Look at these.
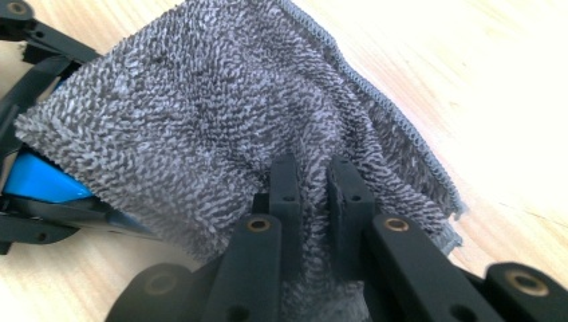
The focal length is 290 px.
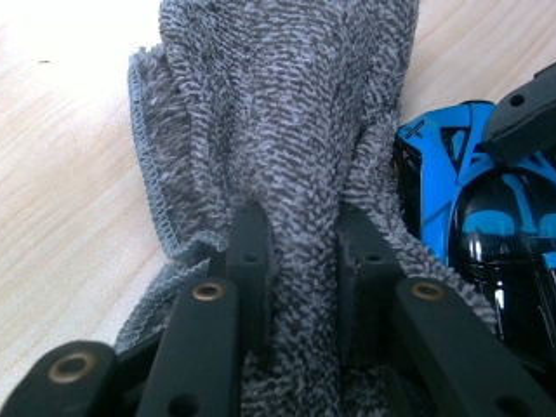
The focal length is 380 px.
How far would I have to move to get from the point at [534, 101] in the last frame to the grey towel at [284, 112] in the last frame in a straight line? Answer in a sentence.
It comes to 6.4 cm.
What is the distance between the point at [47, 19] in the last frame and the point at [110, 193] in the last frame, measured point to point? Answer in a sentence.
I get 9.7 cm.
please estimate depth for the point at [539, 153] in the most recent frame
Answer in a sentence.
It's 11.8 cm away.
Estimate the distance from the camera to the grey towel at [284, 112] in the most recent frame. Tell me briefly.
Maybe 8.4 cm.
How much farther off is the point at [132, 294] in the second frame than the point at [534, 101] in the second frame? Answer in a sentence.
My estimate is 2.0 cm.
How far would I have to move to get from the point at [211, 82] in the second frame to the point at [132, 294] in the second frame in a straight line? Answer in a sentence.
It comes to 6.9 cm.
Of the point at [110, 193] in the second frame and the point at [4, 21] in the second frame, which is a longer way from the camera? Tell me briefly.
Probably the point at [4, 21] in the second frame.
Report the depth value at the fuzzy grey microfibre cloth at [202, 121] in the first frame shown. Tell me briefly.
9.8 cm from the camera.
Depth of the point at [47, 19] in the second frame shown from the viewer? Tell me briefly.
16.4 cm or so.
